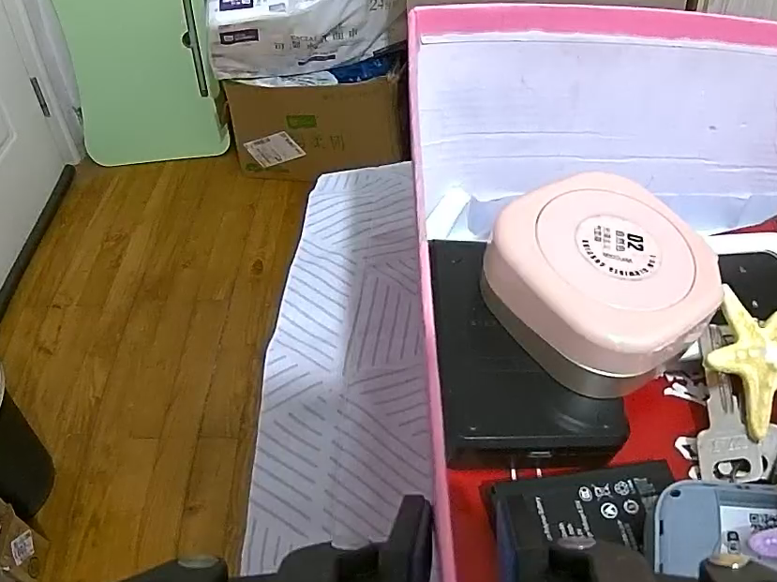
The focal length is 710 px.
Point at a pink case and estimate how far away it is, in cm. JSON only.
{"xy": [598, 279], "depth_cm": 21.9}
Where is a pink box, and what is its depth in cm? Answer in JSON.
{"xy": [733, 119], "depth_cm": 26.8}
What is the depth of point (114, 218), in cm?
140.9
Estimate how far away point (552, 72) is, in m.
0.252
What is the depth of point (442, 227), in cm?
28.3
